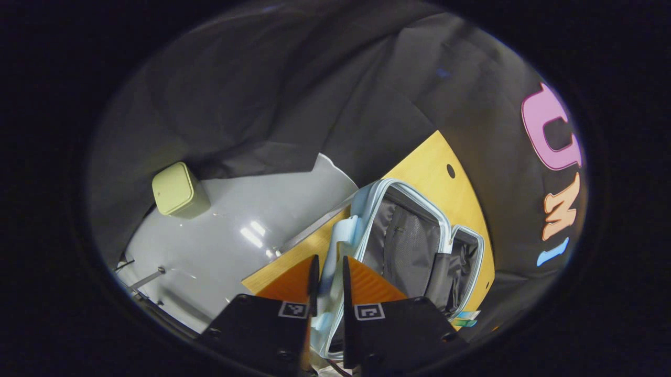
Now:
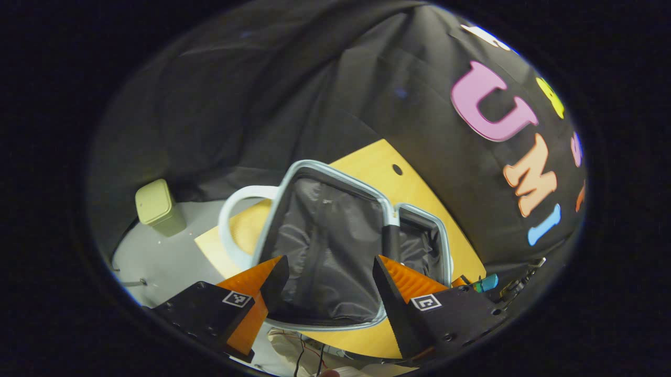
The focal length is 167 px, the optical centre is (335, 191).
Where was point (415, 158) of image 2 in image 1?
[468, 160]
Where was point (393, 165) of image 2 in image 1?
[447, 166]
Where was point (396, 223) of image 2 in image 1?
[450, 250]
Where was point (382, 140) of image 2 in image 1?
[437, 132]
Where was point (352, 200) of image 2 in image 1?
[418, 223]
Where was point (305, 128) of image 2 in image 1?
[349, 104]
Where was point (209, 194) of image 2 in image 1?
[236, 170]
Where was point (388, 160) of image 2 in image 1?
[443, 159]
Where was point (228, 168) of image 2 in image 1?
[258, 144]
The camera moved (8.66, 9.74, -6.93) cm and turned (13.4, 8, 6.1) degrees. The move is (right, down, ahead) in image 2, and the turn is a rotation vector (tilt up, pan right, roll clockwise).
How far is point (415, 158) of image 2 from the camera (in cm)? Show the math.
In image 1: (468, 160)
Lens distortion: too large to triangulate
Estimated depth ≈ 67.6 cm
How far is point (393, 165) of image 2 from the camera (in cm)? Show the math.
In image 1: (447, 166)
Lens distortion: too large to triangulate
Estimated depth ≈ 62.0 cm
